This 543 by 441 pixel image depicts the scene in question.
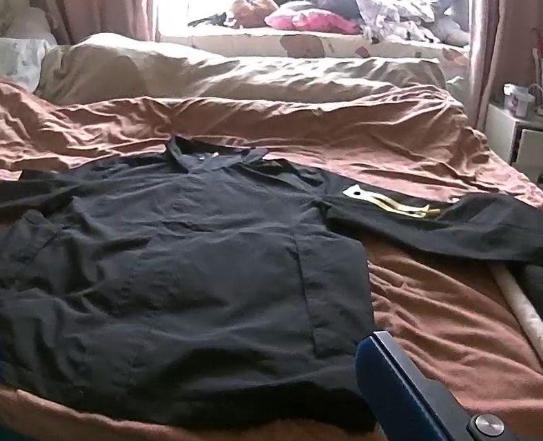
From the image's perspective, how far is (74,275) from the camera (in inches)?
23.54

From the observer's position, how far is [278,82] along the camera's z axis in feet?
4.496

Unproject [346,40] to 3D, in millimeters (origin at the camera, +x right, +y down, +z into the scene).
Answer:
(393, -850, 1931)

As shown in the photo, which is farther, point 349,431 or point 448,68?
point 448,68

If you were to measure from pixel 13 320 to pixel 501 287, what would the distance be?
692 mm

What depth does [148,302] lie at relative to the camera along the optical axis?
54.3 cm

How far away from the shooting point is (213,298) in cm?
55.5

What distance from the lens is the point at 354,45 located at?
1936mm

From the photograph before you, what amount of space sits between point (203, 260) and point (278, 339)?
203 millimetres

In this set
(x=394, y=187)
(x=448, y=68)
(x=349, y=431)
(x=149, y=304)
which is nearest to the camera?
(x=349, y=431)

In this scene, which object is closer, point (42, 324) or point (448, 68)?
point (42, 324)

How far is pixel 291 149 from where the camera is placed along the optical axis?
1143mm

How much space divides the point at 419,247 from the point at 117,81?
47.87 inches

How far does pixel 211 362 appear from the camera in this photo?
17.36 inches

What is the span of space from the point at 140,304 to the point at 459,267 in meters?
0.485

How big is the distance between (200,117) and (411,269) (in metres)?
0.827

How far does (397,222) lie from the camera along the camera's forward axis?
746mm

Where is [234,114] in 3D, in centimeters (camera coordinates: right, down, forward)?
(-10.0, -30.6, 121.4)

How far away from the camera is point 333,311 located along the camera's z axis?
0.524m

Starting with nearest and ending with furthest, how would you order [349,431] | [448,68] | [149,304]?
[349,431]
[149,304]
[448,68]

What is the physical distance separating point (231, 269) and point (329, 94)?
92.6 centimetres

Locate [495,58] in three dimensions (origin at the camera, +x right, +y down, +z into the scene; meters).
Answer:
(1.074, -0.715, 1.692)

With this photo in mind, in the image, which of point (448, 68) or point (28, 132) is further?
point (448, 68)
